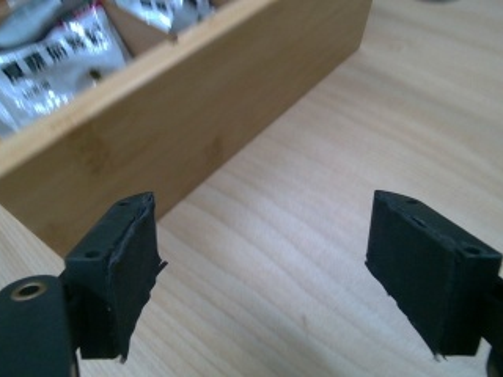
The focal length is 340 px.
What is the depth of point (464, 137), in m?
0.19
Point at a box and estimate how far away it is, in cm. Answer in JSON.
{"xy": [150, 131], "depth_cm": 13.1}
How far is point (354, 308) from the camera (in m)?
0.14
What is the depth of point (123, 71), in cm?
11.8
